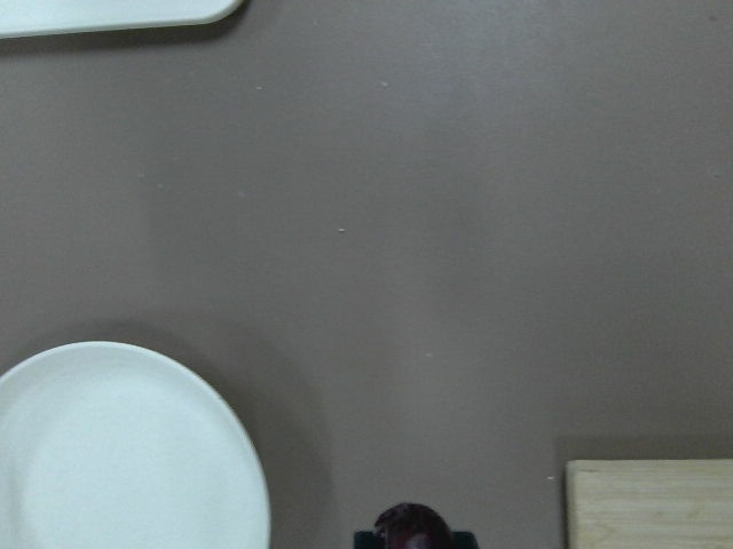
Q: Can you tell how far the surface at column 653, row 470 is from the camera? I need it in centimetres. Answer in a sentence.
A: The distance from the camera to the surface at column 653, row 470 is 28.7 cm.
Q: Depth estimate for the surface at column 544, row 87, please. I need it in centimetres. Answer in a sentence.
A: From the lens, the surface at column 544, row 87 is about 31.6 cm away.
Q: Where along the depth axis is the surface at column 553, row 452, counting from the camera? I need it in centimetres. Answer in a sentence.
A: The z-distance from the camera to the surface at column 553, row 452 is 30.8 cm.
Q: Judging from the image, how far is the surface at column 362, row 56 from the surface at column 553, row 452? I need it in centimetres. Answer in a sentence.
A: The distance separating the surface at column 362, row 56 and the surface at column 553, row 452 is roughly 26.3 cm.
